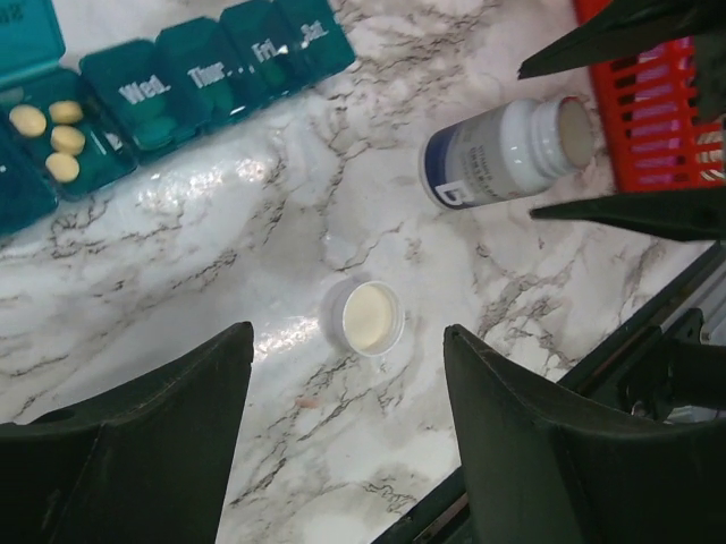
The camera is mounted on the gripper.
the fingertips are the origin. camera axes are x right, y down, z forward. where is the white plastic vitamin bottle, in centimeters?
(7.8, -8.0, 6.9)

